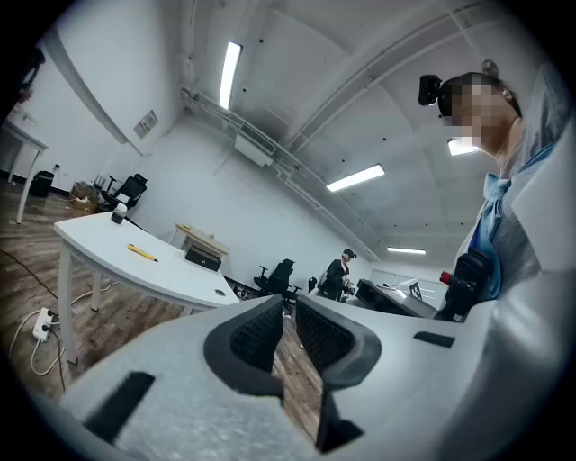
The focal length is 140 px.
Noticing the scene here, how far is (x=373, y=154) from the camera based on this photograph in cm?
230.3

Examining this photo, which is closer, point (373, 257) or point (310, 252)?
point (310, 252)

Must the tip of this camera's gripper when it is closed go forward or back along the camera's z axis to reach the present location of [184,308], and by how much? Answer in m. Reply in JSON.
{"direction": "forward", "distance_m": 0.742}

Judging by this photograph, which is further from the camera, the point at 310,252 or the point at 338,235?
the point at 338,235

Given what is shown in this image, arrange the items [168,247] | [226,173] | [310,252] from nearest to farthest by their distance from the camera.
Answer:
[168,247], [226,173], [310,252]

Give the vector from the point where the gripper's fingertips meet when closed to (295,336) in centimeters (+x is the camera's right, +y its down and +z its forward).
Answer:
(10.8, 175.4, 184.3)

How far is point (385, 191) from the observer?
2977 millimetres

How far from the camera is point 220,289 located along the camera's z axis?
2.224 feet

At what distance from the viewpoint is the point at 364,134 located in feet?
6.601

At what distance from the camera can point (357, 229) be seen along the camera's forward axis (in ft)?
14.805

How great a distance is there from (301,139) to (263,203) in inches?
70.15

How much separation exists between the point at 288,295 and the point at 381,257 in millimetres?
4291

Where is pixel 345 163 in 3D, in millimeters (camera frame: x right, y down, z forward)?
(1321, -1551, 2877)

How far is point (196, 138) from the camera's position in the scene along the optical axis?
255.7cm

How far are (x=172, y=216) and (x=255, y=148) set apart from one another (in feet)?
7.643

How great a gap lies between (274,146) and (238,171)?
111.0cm

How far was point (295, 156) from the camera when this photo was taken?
328.2 centimetres

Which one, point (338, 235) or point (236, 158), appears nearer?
point (236, 158)

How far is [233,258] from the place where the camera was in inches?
119.17

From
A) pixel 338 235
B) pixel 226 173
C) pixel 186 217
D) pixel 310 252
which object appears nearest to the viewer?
pixel 186 217

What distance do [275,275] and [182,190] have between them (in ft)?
9.467

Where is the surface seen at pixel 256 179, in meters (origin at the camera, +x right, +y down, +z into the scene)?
(-0.821, -1.254, 3.254)

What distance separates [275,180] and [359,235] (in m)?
3.430

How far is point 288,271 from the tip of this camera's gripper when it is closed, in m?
3.065

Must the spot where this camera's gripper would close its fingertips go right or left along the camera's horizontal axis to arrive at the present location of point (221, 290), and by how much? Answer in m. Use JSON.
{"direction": "left", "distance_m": 0.379}

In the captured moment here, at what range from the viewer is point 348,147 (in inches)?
95.94

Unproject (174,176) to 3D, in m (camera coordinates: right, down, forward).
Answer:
(-2.563, -1.178, 2.404)
